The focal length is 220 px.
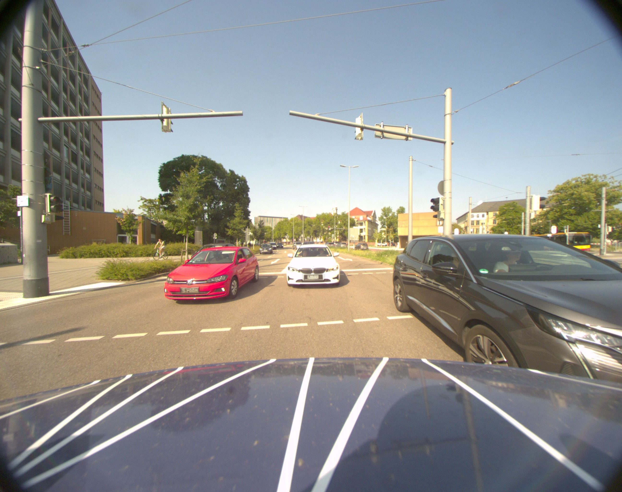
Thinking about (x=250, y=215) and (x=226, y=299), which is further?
(x=250, y=215)

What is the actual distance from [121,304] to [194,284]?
2.41 meters

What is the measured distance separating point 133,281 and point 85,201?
52.5 m

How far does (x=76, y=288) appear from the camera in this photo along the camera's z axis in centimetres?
846

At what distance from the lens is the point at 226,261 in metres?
8.49

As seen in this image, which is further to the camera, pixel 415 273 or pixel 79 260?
pixel 79 260

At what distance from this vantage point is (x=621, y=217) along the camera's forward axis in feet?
188

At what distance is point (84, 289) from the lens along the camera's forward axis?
835 cm

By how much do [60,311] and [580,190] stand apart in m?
96.3

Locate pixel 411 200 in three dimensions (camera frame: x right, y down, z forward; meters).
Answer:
(6.66, -3.20, 14.59)

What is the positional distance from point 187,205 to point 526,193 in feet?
55.0

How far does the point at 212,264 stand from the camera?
765 cm

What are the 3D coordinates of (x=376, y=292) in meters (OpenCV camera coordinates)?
(2.12, 1.43, 7.18)

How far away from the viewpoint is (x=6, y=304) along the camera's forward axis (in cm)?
637

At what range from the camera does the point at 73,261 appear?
18420mm

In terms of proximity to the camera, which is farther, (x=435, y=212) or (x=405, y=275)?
(x=435, y=212)

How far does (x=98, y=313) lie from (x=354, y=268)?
35.8ft

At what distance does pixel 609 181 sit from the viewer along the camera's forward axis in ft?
195

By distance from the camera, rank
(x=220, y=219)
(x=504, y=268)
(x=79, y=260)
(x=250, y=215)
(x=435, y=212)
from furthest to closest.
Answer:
(x=250, y=215)
(x=220, y=219)
(x=79, y=260)
(x=435, y=212)
(x=504, y=268)

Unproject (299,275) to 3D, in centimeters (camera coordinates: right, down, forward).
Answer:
(-40, 84, 689)

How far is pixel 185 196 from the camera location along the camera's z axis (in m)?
14.6

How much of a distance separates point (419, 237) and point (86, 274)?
5183cm

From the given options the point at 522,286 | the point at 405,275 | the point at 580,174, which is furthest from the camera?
the point at 580,174
